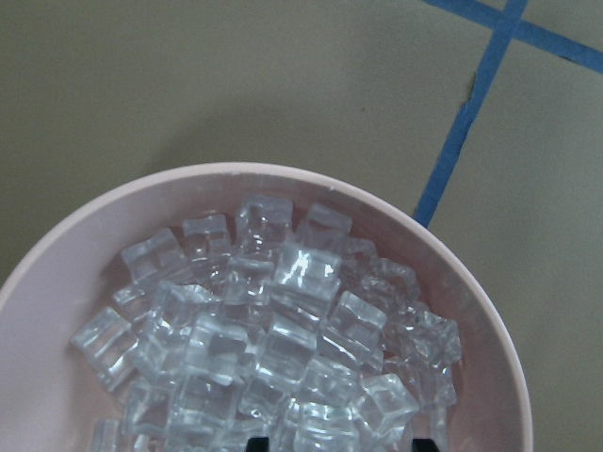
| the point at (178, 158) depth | 244 millimetres |
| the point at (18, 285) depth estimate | 151 millimetres |
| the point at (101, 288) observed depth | 201 millimetres |
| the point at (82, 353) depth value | 205 millimetres |
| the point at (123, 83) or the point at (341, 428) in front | the point at (341, 428) |
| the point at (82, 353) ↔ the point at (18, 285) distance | 67 millimetres |
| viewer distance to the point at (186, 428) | 189 millimetres |
